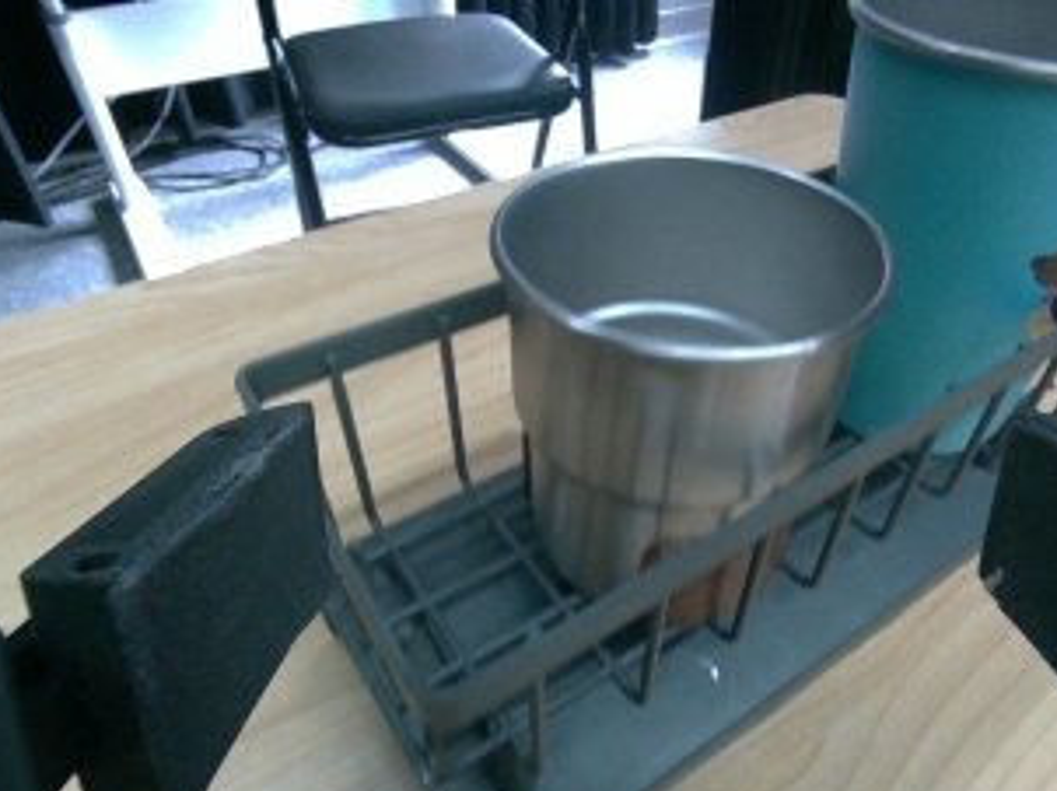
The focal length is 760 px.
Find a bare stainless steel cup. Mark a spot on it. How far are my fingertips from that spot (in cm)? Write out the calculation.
Where the fingertips would meet: pixel (649, 471), depth ≈ 11.4 cm
Bare stainless steel cup: pixel (694, 267), depth ≈ 19.3 cm
Forward = object depth - fingertip depth = 19.3 - 11.4 = 7.9 cm
Right of the fingertips ≈ 1.8 cm
Down from the fingertips ≈ -4.6 cm
Straight-line distance = √(forward² + right² + down²) = √(7.9² + 1.8² + (-4.6)²) = 9.3 cm
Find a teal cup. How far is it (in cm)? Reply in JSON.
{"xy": [1034, 106], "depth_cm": 14.6}
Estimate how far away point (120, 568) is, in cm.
6.0
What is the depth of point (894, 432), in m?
0.15
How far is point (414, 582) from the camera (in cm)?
19.7
